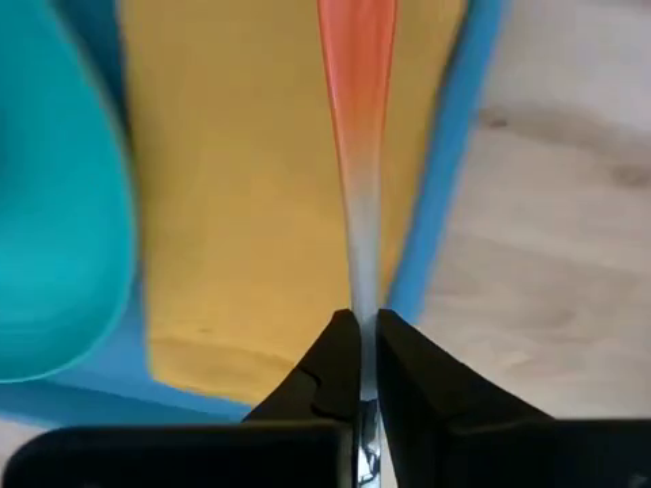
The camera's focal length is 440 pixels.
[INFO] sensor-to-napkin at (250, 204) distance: 7.4 inches
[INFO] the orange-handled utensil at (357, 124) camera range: 4.2 inches
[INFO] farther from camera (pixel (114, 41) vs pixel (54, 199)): pixel (54, 199)
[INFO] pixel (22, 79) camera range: 6.7 inches
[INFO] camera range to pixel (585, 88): 6.2 inches
